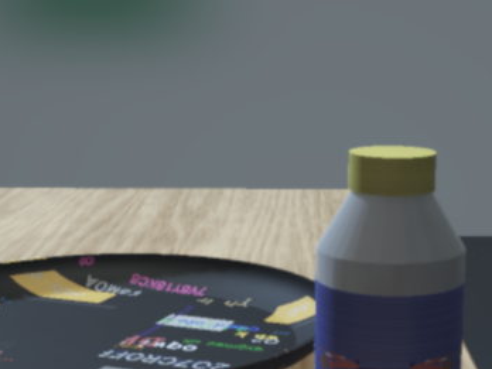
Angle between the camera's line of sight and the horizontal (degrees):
9
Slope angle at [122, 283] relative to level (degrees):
25
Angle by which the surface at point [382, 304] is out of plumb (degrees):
0
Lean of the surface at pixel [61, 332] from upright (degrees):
90
